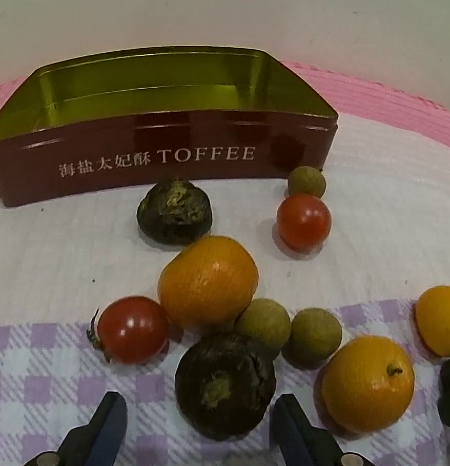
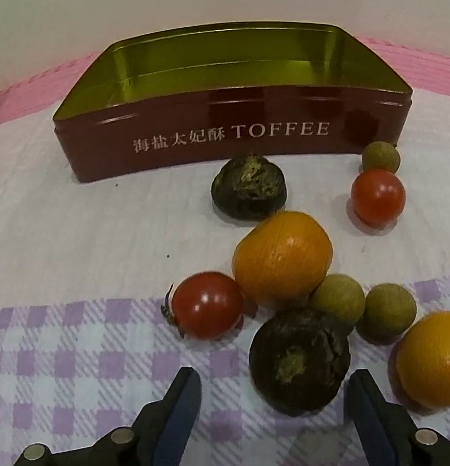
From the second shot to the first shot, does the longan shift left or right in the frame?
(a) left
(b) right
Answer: a
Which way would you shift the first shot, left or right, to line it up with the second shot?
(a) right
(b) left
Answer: a
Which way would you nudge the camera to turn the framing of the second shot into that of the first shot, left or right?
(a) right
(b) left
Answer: a
